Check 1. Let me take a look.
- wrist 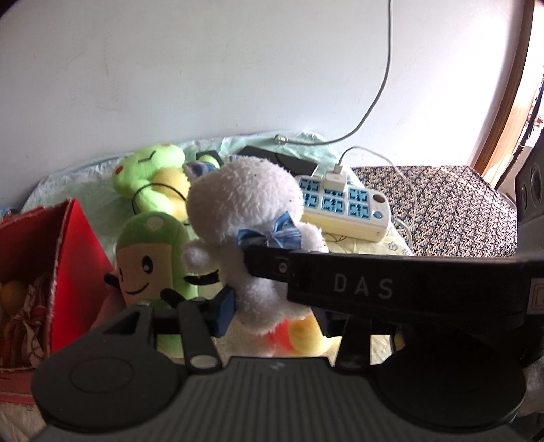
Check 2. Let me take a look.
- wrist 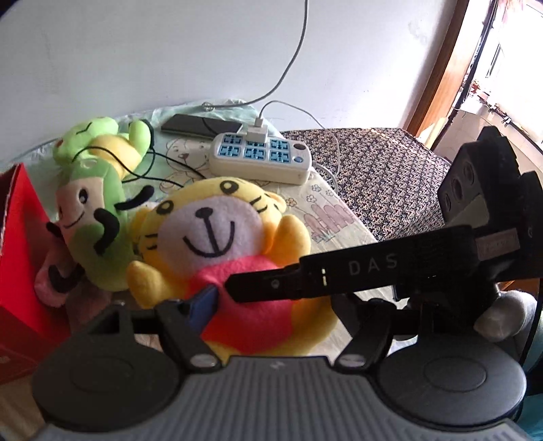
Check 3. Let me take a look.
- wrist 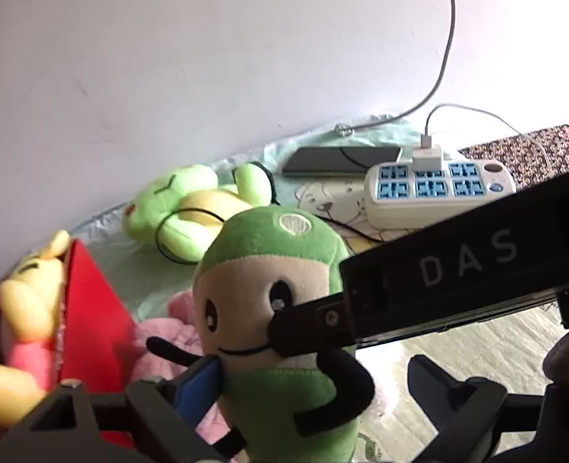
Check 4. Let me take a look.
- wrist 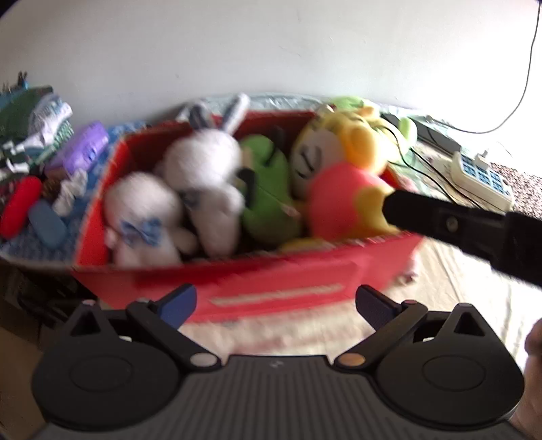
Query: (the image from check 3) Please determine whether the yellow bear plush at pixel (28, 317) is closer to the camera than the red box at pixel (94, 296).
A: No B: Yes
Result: B: Yes
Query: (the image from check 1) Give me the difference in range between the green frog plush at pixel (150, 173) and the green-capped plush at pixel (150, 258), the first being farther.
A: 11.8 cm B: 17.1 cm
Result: B: 17.1 cm
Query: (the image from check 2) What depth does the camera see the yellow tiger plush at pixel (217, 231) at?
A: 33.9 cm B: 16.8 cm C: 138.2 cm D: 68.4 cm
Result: B: 16.8 cm
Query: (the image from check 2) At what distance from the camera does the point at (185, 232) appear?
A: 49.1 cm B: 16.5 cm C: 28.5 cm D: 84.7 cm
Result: B: 16.5 cm
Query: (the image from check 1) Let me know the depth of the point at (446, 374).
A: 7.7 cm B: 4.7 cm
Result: B: 4.7 cm
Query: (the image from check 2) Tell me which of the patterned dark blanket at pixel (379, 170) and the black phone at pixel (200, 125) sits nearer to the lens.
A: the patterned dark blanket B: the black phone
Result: B: the black phone
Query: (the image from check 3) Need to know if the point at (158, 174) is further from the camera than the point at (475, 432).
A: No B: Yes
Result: B: Yes
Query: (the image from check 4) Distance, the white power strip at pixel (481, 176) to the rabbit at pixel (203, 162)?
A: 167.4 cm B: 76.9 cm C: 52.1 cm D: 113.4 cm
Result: C: 52.1 cm
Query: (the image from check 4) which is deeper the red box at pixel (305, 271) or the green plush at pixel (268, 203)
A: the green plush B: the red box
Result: A: the green plush
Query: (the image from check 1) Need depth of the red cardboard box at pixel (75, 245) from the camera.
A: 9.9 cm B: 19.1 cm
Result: B: 19.1 cm
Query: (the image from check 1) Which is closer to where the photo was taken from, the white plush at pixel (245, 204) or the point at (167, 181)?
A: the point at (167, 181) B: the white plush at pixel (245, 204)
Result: B: the white plush at pixel (245, 204)
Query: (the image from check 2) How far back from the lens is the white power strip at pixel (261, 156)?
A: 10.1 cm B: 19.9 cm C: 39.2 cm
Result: C: 39.2 cm
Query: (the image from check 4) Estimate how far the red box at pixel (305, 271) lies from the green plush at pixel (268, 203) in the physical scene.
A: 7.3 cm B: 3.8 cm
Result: A: 7.3 cm
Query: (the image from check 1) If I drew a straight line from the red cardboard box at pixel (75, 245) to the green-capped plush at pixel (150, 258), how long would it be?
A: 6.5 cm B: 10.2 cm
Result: B: 10.2 cm
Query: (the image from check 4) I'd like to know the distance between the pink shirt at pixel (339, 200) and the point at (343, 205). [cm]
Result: 0.7 cm
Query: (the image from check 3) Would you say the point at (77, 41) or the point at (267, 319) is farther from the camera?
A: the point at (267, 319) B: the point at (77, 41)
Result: B: the point at (77, 41)
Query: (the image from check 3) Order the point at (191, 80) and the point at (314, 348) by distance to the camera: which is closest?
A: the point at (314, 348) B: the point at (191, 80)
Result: A: the point at (314, 348)
